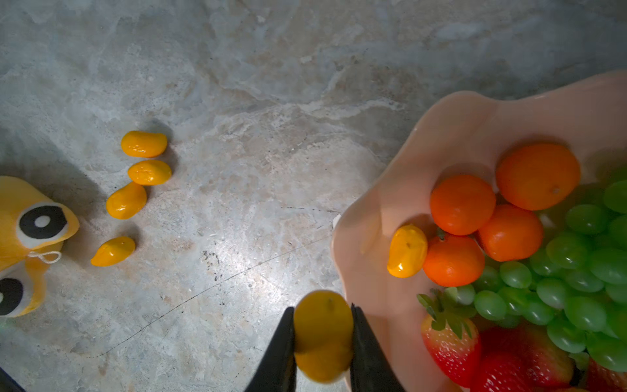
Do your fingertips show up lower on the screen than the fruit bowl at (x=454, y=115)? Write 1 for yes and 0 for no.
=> 1.
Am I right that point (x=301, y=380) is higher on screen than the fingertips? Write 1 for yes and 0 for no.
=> 0.
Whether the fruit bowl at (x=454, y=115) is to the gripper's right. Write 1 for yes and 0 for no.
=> 1
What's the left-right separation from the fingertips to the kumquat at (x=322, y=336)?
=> 0.1 cm right, more or less.
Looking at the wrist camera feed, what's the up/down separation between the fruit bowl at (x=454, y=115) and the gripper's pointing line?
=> It's 6.7 cm up.
